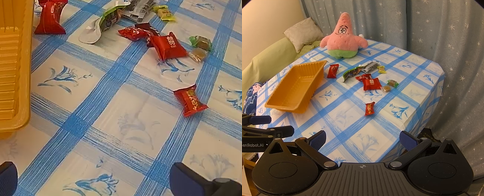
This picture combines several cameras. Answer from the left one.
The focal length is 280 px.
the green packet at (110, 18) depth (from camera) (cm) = 42.9
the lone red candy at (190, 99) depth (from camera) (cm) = 35.8
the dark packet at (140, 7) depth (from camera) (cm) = 46.7
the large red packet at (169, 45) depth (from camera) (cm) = 40.3
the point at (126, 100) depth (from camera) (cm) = 36.5
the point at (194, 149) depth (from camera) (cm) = 33.2
